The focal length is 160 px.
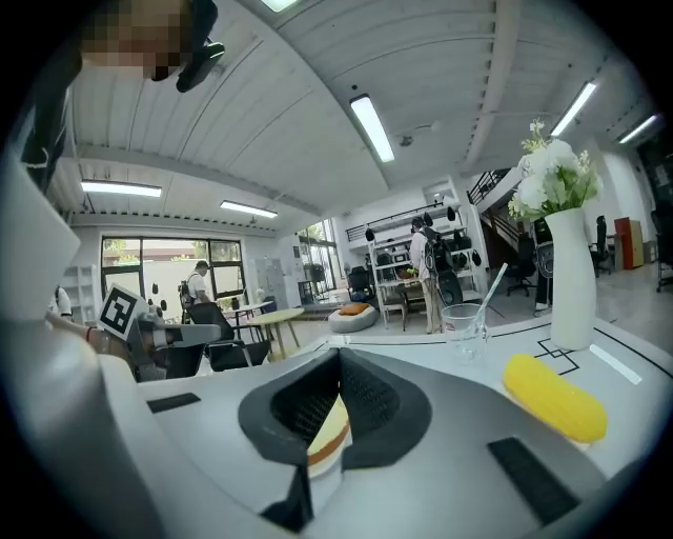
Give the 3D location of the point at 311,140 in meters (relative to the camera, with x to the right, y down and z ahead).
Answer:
(-0.396, -1.846, 1.855)

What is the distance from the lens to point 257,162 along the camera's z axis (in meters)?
2.01

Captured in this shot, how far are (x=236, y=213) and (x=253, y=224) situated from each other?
832mm

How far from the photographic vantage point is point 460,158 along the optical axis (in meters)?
2.44

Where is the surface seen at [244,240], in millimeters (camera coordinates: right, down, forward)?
(-2739, -880, 4119)

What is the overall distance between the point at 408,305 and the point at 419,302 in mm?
205

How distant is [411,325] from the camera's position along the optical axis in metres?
2.40

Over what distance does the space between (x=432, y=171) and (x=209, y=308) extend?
15.012 ft

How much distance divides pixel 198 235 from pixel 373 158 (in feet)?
14.16

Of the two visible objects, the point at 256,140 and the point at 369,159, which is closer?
the point at 256,140

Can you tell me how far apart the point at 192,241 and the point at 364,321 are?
4.52 meters

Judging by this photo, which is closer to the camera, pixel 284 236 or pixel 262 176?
pixel 262 176

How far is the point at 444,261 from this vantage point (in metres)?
1.61

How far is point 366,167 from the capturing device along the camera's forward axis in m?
2.69

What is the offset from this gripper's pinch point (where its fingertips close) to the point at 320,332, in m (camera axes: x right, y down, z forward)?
(-0.399, 1.211, 3.044)

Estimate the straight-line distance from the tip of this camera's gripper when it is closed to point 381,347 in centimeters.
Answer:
34.9

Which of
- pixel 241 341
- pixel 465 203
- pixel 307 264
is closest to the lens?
pixel 241 341

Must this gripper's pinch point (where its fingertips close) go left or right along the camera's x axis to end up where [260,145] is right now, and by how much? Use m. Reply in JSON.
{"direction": "left", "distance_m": 1.088}

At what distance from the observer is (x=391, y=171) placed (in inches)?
114.74

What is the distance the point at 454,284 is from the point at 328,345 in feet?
5.56

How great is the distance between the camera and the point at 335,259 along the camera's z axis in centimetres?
635.4

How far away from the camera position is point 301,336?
3.07 metres

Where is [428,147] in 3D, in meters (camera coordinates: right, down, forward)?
(1.596, -2.220, 2.211)

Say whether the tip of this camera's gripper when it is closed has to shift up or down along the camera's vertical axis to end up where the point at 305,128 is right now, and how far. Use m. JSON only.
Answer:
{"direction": "up", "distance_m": 1.896}

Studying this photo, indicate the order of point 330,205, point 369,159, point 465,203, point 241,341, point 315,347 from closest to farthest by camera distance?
point 315,347 < point 241,341 < point 369,159 < point 465,203 < point 330,205

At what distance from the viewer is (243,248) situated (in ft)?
13.52

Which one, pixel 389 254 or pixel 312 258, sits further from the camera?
pixel 312 258
